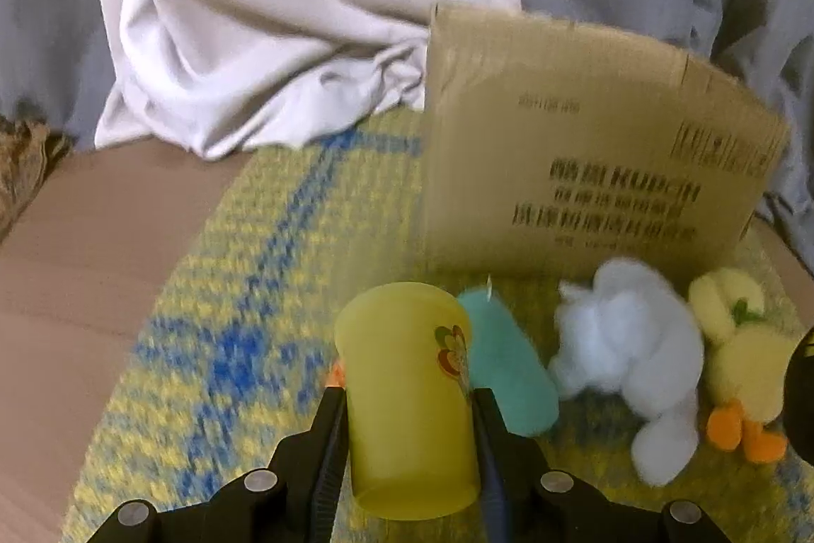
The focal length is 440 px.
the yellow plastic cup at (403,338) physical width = 1.2in
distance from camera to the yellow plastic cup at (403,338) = 4.3in
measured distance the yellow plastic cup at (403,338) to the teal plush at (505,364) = 3.5in
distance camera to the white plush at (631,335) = 7.6in
